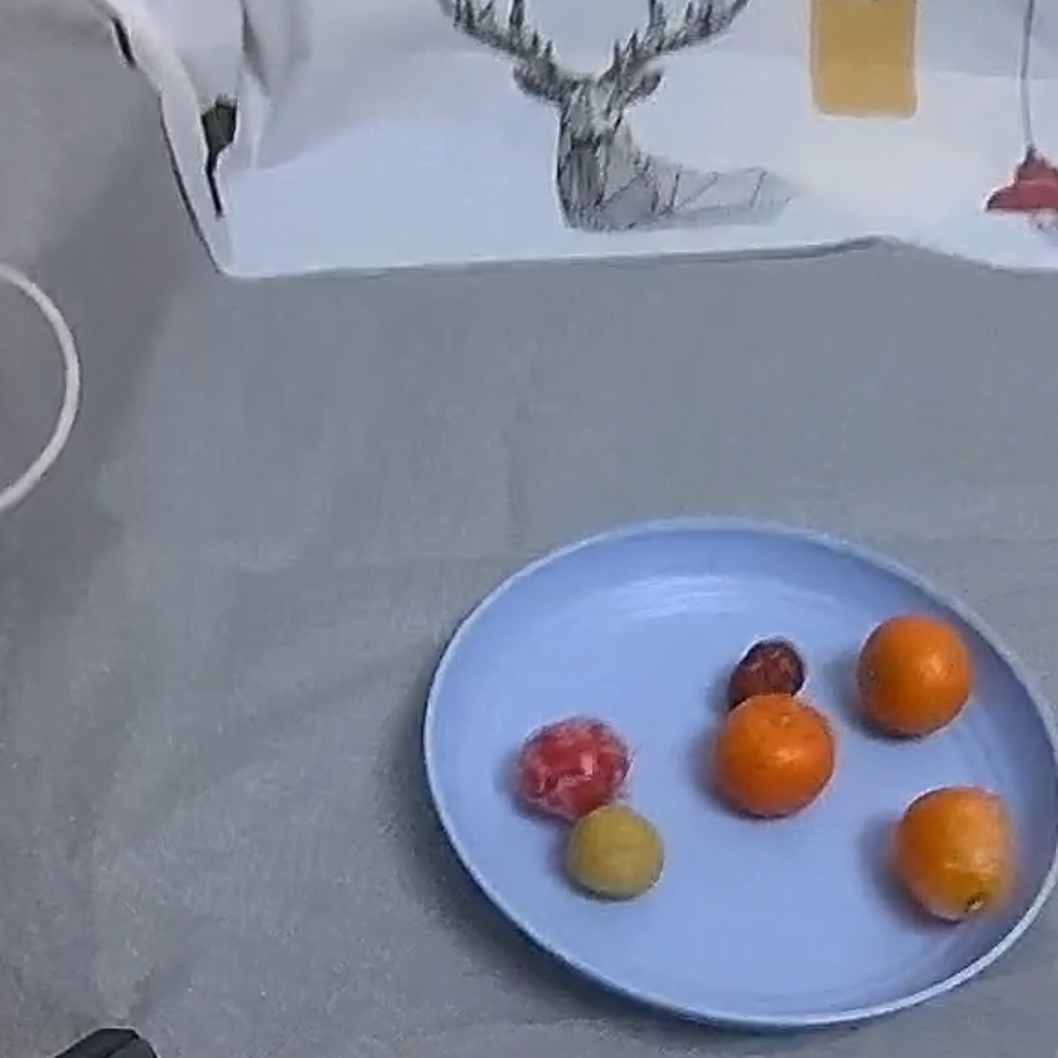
**Question:** Would making a life-size cutout of the small orange fruit at [775, 744] as large as the blue plate at [766, 928] really is require scaling it down?
**Answer:** No

**Question:** Imagine arms parked at each side of the frame. Which arm, right or left, would need to stretch less to reach the blue plate at [766, 928]?
**Answer:** Right

**Question:** A snug case is made for the small orange fruit at [775, 744] and another for the blue plate at [766, 928]. Which case should the gripper reach for to store the blue plate at [766, 928], the smaller box or the bigger box?
**Answer:** The bigger box

